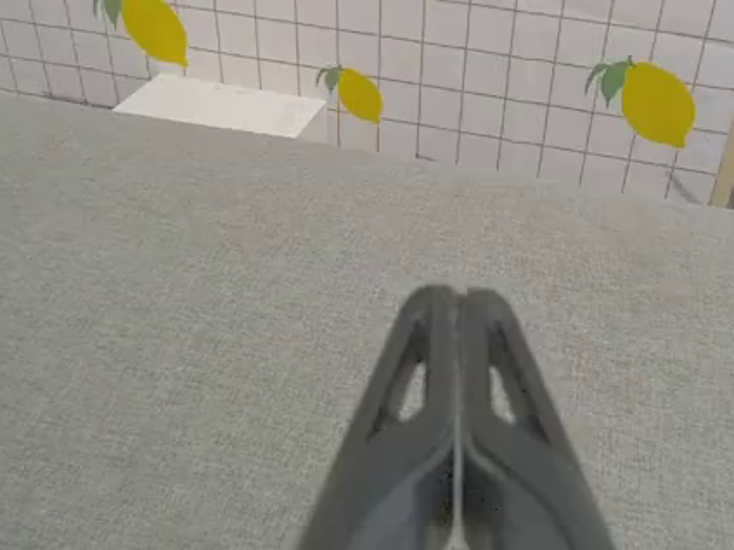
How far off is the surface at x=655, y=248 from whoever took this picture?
38.5 centimetres
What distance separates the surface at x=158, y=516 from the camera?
26.1 centimetres
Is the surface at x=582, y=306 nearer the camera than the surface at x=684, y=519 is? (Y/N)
N
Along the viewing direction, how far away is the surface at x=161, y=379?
30.5 centimetres
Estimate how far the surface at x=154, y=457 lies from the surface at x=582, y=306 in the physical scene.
17.3 centimetres
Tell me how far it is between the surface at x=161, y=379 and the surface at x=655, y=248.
22.4 centimetres
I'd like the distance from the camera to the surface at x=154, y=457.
27.8 centimetres
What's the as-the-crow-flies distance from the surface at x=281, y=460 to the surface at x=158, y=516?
4.0 centimetres
